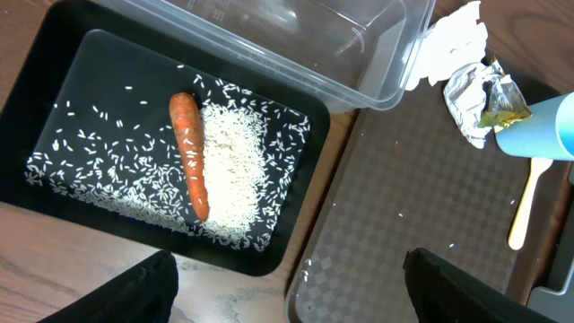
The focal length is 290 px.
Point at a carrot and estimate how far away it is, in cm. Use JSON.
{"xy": [184, 112], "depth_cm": 27.9}
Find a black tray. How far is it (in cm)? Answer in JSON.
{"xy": [74, 18], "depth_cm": 26.5}
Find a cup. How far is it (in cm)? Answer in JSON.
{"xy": [539, 137], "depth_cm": 31.8}
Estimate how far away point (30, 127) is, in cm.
26.5
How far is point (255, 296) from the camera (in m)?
0.320
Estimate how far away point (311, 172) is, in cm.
30.6
